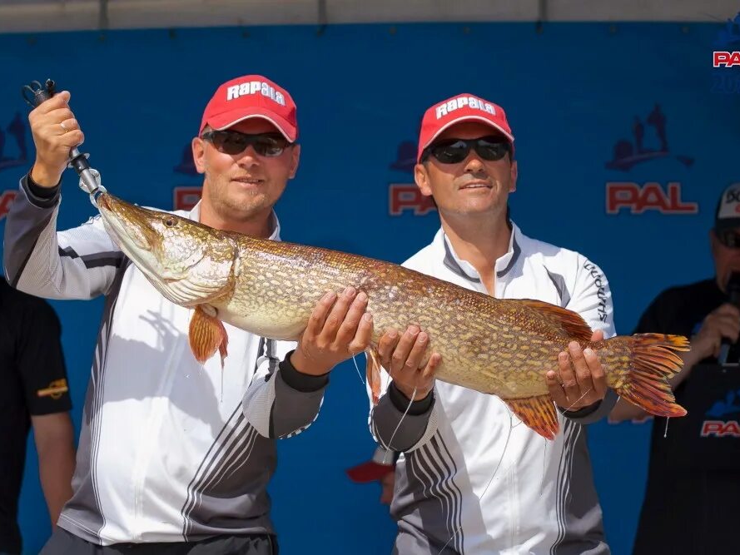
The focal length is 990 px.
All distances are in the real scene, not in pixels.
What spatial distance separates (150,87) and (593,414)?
10.5 feet

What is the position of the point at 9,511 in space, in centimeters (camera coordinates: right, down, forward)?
(-166, 108, 455)

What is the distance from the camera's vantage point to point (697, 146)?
17.8 feet

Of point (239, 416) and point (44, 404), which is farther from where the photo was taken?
point (44, 404)

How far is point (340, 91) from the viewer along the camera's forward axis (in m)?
5.45

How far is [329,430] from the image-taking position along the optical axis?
17.5 feet

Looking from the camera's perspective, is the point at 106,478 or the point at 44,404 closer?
the point at 106,478

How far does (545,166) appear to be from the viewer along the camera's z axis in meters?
5.44

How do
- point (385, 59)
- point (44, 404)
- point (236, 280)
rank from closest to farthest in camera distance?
point (236, 280) < point (44, 404) < point (385, 59)

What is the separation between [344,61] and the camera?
5.43 m

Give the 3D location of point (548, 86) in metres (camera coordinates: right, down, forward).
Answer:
(0.98, -1.04, 5.44)

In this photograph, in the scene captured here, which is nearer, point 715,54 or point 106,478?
point 106,478

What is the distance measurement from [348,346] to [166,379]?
0.73 metres

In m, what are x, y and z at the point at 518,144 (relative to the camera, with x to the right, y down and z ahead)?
(0.82, -0.73, 5.44)

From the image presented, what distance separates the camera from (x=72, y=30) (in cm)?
542

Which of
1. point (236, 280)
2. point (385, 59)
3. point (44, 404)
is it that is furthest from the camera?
point (385, 59)

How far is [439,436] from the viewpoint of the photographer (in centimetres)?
355

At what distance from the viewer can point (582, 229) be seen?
5.43 metres

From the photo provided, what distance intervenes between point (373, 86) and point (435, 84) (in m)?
0.34

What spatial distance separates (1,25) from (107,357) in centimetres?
275

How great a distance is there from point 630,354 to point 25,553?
3708 mm

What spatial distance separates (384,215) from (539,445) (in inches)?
86.3

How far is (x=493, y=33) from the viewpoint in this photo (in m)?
5.42
